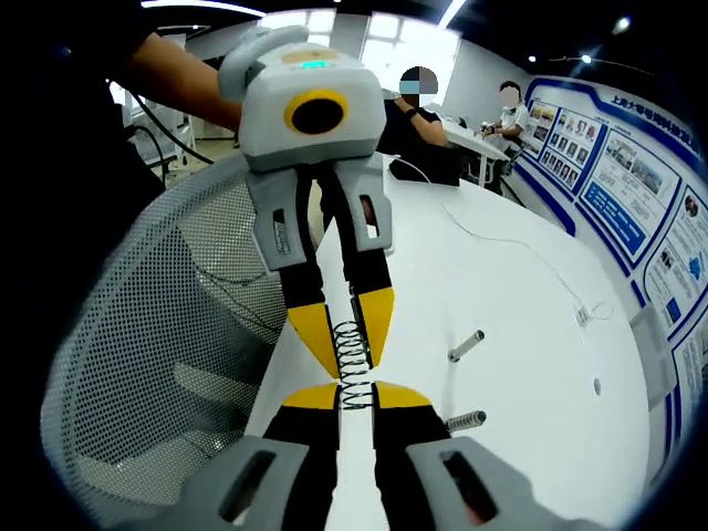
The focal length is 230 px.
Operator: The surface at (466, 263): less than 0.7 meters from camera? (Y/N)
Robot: Y
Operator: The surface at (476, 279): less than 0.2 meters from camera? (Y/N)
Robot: N
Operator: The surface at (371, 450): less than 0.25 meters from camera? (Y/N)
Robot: Y
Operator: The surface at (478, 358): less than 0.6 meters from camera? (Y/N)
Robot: Y
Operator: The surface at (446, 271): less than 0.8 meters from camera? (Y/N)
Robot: Y
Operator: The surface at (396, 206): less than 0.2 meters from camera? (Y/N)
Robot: N
